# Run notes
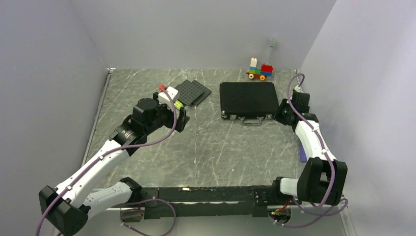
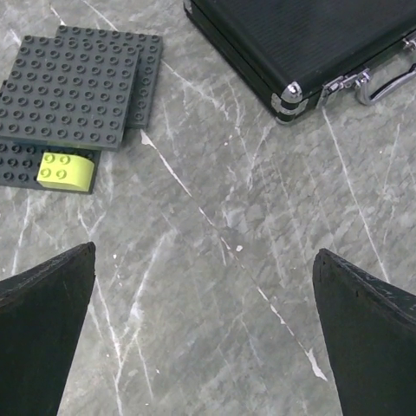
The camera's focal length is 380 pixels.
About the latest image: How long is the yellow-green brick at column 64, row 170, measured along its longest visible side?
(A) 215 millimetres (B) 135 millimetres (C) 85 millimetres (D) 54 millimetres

(D) 54 millimetres

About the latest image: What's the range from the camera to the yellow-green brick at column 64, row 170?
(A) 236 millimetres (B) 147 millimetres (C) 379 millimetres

(C) 379 millimetres

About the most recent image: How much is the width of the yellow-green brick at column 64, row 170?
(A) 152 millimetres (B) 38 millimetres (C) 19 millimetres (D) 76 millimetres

(B) 38 millimetres

